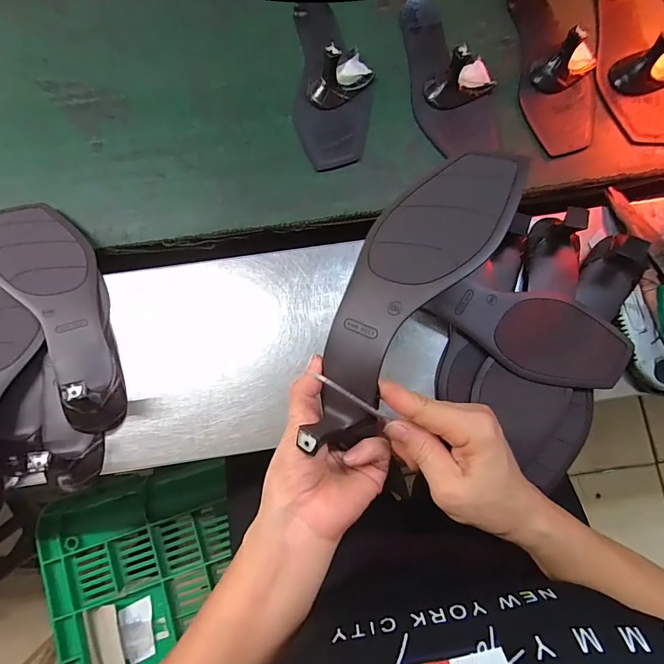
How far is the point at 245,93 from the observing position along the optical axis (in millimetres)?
485

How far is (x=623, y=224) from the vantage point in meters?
0.39

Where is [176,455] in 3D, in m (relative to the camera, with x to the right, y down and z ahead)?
(-0.147, 0.120, 0.392)

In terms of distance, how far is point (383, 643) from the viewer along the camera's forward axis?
204 mm

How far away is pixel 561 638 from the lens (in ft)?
0.62

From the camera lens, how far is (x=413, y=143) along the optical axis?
0.45m

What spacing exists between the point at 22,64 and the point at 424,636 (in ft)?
2.31

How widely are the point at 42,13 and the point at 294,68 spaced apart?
12.67 inches

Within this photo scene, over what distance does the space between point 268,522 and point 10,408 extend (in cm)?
28.8

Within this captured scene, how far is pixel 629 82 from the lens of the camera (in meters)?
0.43

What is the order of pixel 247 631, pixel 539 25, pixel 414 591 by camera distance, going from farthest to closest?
pixel 539 25
pixel 414 591
pixel 247 631

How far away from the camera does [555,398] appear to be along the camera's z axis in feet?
1.15

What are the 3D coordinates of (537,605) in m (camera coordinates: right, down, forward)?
(0.115, 0.153, 0.209)

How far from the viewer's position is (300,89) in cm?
47.5

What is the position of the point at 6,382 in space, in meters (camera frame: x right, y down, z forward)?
(-0.293, 0.047, 0.383)

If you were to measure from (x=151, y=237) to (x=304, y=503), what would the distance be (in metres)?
0.34

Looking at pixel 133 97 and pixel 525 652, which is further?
pixel 133 97

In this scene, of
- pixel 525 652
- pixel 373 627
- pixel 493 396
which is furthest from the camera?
pixel 493 396

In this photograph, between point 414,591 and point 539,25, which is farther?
point 539,25

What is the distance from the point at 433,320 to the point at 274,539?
0.24m

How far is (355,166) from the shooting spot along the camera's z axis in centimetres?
45.0

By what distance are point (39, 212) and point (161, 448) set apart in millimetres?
283
